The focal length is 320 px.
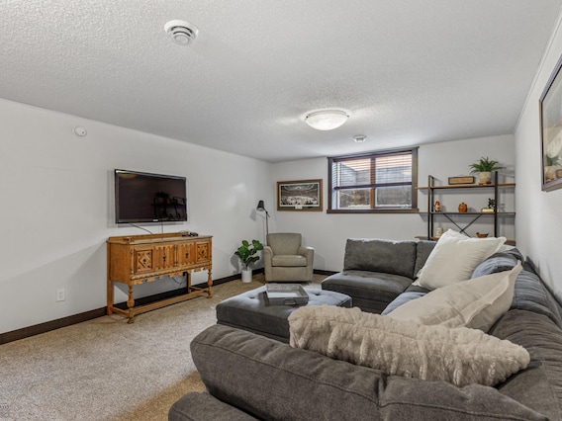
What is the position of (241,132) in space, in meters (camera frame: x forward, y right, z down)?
(4.08, -0.51, -1.01)

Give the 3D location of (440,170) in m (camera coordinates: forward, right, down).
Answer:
(4.82, 2.38, -0.60)

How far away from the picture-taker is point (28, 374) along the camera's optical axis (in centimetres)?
226

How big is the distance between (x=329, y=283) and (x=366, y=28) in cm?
234

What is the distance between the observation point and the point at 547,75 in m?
2.12

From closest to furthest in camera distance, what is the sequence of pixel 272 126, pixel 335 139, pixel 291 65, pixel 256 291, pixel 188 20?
pixel 188 20, pixel 291 65, pixel 256 291, pixel 272 126, pixel 335 139

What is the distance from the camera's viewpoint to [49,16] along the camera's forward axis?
166 centimetres

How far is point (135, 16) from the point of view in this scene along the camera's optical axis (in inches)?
66.1

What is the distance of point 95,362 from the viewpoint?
2.45 m

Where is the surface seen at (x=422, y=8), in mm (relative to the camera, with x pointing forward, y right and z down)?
(1675, 736, -1053)

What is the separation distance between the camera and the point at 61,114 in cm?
322

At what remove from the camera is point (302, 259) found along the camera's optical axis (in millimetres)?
5083

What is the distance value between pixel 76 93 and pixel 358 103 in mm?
2557

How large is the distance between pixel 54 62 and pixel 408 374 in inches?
109

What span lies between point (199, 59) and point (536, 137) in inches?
105

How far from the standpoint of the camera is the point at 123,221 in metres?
3.64

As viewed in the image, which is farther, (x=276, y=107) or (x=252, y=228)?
(x=252, y=228)

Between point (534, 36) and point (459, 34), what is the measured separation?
1.52ft

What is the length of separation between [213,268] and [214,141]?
78.7 inches

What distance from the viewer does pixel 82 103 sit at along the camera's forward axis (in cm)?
294

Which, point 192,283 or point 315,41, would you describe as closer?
point 315,41

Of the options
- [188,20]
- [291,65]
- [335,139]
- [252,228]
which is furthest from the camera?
[252,228]

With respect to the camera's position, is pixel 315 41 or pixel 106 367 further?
pixel 106 367
